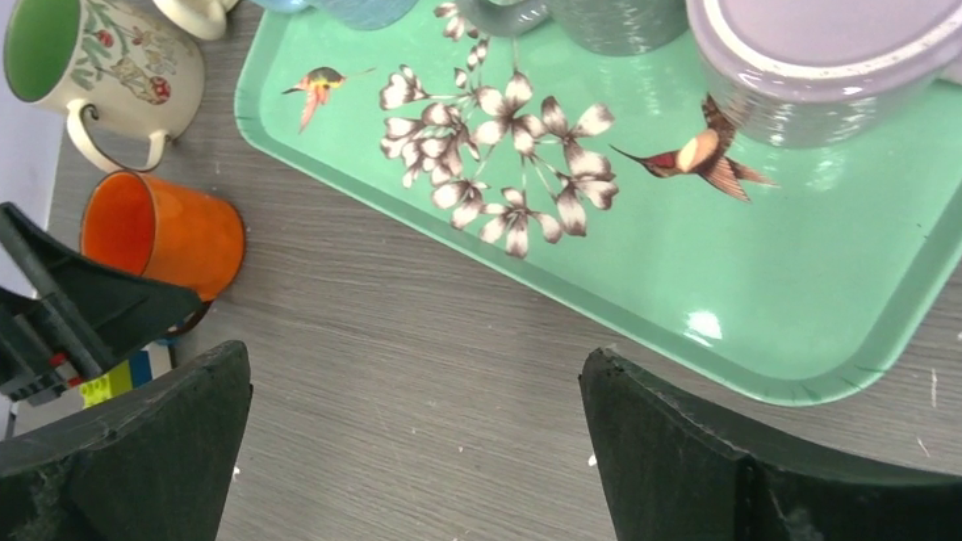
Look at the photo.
To keep the lilac mug in the shot while discarding one half, right or left, which half goes? left
If the camera were rotated 180 degrees about its viewing axis, would the lilac mug appear to the left of the gripper? yes
